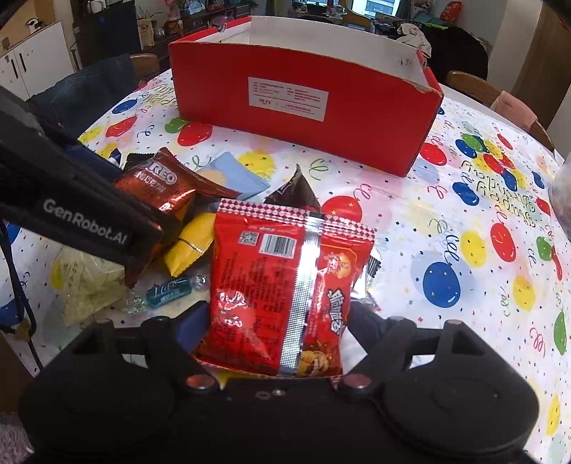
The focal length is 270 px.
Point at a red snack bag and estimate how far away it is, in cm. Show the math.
Pixel: (286, 266)
Edge pixels: (211, 277), (349, 305)
Size in pixels = √((349 − 211)² + (305 − 277)²) = 141 px
Actual size ≈ 7.4 cm
Depth = focal length × actual size ÷ size in pixels = 270 × 7.4 ÷ 141 = 14.2 cm
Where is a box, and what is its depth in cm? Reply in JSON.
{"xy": [357, 95], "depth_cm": 20.3}
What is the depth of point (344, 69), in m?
0.185
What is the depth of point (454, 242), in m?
0.218
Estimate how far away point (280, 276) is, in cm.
13.6
